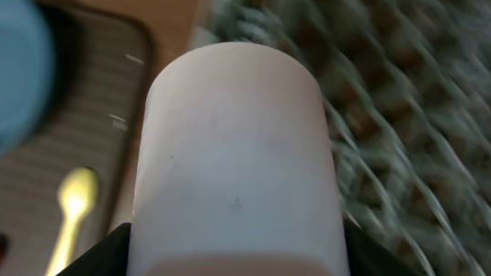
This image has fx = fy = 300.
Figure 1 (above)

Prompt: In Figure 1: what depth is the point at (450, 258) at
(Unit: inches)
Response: ~11 in

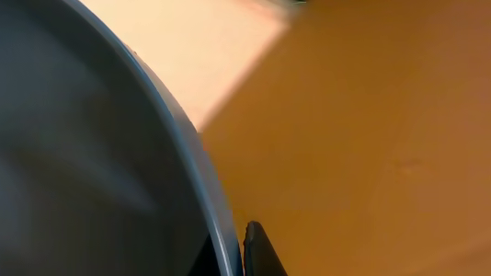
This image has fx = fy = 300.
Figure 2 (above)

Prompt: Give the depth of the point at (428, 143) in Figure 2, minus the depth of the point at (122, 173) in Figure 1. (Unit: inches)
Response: 3 in

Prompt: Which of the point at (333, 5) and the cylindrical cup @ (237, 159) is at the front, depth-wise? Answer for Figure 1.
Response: The cylindrical cup @ (237, 159)

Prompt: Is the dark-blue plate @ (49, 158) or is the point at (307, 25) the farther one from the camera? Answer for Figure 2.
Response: The point at (307, 25)

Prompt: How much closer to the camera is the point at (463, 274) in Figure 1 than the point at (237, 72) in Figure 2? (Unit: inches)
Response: 10 in

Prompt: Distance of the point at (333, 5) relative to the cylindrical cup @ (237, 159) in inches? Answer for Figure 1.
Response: ~11 in

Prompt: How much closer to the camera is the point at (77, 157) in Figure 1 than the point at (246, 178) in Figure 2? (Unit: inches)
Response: 9 in

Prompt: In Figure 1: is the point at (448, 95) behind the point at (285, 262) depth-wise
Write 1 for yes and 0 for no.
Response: 1

